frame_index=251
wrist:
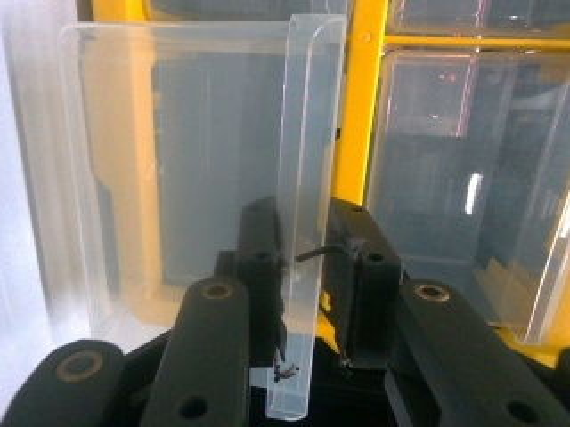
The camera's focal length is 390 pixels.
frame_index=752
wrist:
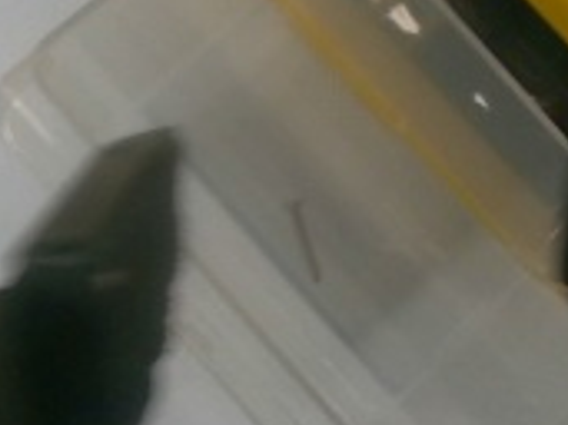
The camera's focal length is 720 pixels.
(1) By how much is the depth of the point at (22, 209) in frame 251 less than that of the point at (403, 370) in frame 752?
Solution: 10.5 cm
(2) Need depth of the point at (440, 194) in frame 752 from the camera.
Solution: ~23.8 cm
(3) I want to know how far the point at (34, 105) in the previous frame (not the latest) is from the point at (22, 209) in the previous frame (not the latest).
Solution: ~3.7 cm
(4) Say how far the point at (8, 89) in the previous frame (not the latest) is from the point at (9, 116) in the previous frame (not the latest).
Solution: ~0.9 cm
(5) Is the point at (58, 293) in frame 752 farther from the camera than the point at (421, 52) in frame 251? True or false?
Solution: False
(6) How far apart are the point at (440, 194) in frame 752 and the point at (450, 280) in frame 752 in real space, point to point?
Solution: ~2.9 cm
